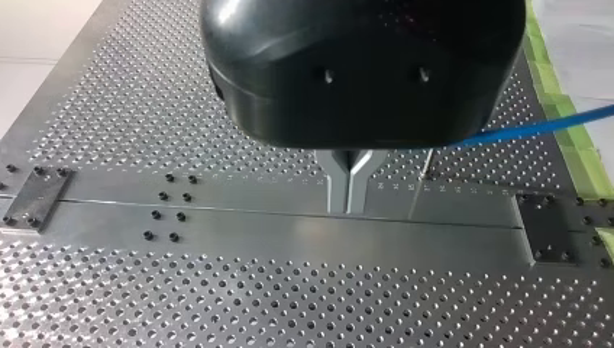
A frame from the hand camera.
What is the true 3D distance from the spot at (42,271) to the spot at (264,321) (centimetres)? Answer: Best guess: 25.7 centimetres.
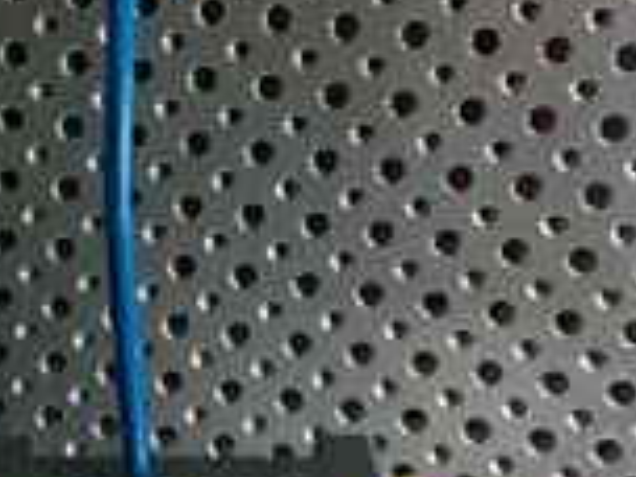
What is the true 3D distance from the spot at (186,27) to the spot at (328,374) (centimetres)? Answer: Best guess: 12.0 centimetres.
